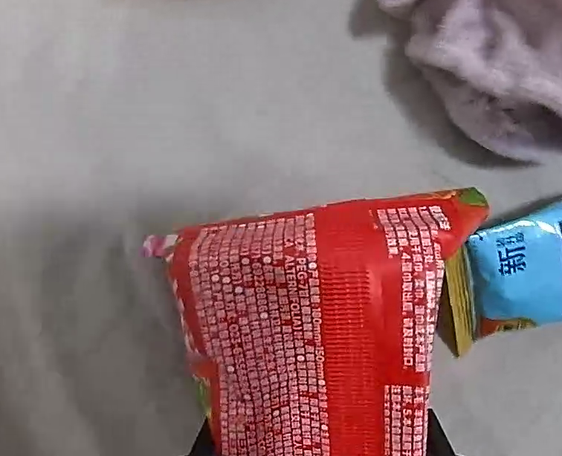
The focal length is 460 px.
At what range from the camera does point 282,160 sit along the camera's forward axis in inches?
5.72

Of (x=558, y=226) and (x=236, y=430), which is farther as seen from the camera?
(x=558, y=226)

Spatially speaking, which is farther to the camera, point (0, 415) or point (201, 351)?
point (0, 415)

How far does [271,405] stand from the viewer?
8.4cm

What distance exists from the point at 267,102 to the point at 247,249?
75mm

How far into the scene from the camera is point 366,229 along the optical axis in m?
0.085

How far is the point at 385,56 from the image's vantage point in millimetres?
147

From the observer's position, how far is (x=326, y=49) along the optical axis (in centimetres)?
14.7

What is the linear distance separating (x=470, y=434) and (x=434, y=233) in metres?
0.098

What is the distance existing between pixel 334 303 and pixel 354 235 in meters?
0.013

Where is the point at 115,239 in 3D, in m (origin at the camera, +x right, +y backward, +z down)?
(-0.055, -0.147, 0.002)

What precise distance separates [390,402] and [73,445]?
0.423ft

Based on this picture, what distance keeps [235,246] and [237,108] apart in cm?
7.3

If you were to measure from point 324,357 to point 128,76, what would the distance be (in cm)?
11.7

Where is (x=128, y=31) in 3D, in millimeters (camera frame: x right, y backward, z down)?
(-54, -148, -72)

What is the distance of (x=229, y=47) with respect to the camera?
0.481 ft

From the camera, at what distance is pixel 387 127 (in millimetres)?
146

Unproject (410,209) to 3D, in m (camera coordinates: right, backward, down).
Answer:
(0.025, -0.089, -0.004)

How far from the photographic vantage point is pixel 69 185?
0.146 meters

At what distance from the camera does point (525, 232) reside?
0.134 metres

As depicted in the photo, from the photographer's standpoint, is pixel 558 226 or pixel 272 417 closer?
pixel 272 417
